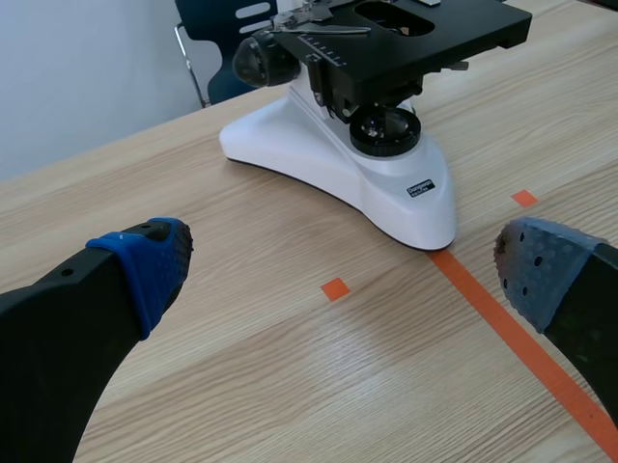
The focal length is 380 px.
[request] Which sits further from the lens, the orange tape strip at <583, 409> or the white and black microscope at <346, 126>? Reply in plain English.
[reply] The white and black microscope, it's more distant.
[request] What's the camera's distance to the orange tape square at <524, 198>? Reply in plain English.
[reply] Close to 38.0 cm.
